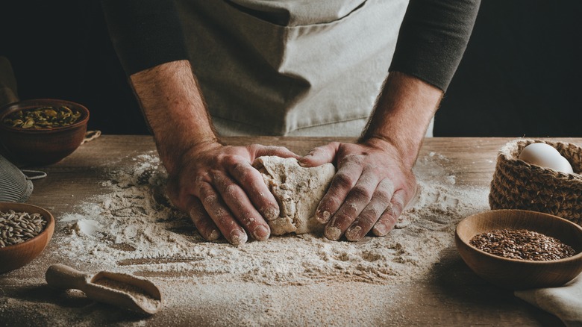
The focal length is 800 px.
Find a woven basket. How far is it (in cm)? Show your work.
Pixel: (538, 182)
Endpoints: (493, 175), (581, 190)
Span in the image = sqrt((581 - 493)^2 + (190 - 175)^2) = 89 px
True span: about 10.3 cm
Depth = focal length * true span / span in the image = 800 * 10.3 / 89 = 92.6 cm
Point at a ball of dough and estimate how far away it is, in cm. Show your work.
Pixel: (295, 192)
Endpoints: (285, 158), (307, 232)
Span in the image = sqrt((307 - 285)^2 + (232 - 158)^2) = 77 px
True span: about 9.4 cm
Depth = focal length * true span / span in the image = 800 * 9.4 / 77 = 97.7 cm
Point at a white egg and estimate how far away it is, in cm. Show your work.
Pixel: (545, 157)
Endpoints: (523, 149), (573, 170)
Span in the image = sqrt((573 - 523)^2 + (170 - 149)^2) = 54 px
True span: about 6.4 cm
Depth = focal length * true span / span in the image = 800 * 6.4 / 54 = 94.8 cm
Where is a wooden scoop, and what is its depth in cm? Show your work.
Pixel: (109, 287)
Endpoints: (46, 272), (161, 301)
Span in the image = sqrt((161 - 46)^2 + (301 - 272)^2) = 119 px
True span: about 12.3 cm
Depth = focal length * true span / span in the image = 800 * 12.3 / 119 = 82.7 cm
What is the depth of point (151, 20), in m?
1.065
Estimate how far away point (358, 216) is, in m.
0.956
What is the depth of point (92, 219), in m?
0.981
